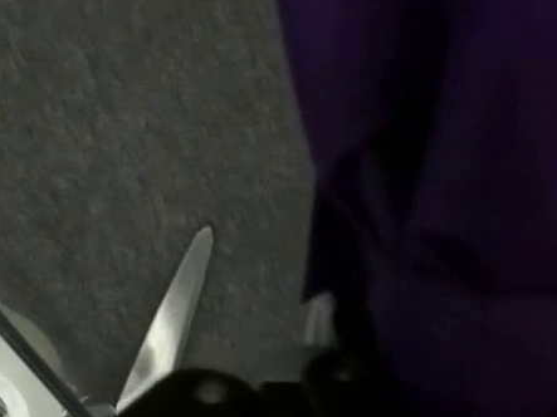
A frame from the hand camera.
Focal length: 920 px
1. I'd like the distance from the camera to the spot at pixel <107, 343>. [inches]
Estimated at 10.6 in.
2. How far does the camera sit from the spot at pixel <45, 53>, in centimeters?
24.1 cm, roughly.
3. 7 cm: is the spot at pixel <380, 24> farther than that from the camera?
Yes
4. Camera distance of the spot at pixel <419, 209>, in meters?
The spot at pixel <419, 209> sits about 0.130 m away.
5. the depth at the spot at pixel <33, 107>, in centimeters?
The camera is 24.4 cm from the spot at pixel <33, 107>.
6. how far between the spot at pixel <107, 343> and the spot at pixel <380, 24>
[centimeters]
About 16.5 cm apart.
